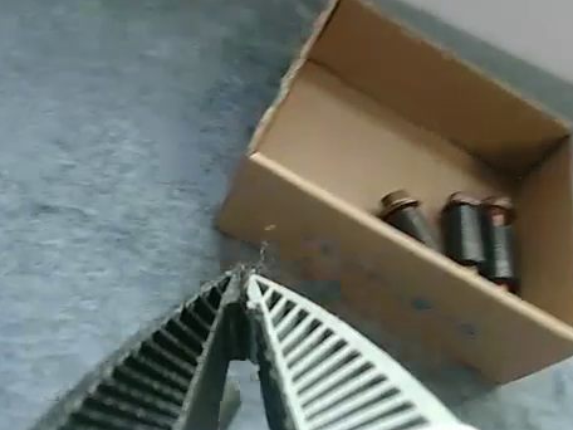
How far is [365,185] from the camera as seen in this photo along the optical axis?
300mm

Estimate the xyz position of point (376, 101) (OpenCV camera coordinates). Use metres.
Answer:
(0.055, -0.070, 0.346)

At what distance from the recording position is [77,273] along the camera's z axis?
21.4 cm

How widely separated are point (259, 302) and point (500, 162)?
0.274 m

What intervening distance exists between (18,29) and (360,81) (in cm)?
18.8

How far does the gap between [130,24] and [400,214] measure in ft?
0.577

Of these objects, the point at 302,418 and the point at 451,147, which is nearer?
the point at 302,418

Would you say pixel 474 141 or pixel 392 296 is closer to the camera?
pixel 392 296

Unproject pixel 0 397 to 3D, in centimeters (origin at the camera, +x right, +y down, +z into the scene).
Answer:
(-9.1, 5.8, 18.1)

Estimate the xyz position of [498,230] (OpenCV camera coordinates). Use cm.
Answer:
(11.0, 0.8, 29.6)

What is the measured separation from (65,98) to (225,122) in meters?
0.077

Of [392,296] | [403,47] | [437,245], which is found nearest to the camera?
[392,296]

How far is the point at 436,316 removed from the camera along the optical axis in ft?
0.788

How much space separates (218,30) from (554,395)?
0.855 ft

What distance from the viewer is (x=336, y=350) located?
10.2 cm

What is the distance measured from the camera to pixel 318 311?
112 millimetres

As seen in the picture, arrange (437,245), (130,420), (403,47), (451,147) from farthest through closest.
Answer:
(451,147) → (403,47) → (437,245) → (130,420)

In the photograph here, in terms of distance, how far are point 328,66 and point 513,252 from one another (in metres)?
0.150

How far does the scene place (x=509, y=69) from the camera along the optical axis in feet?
1.454

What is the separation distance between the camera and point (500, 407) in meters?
0.253

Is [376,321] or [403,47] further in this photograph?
[403,47]

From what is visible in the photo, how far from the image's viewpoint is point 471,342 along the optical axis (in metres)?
0.244

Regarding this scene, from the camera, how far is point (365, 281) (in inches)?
9.42
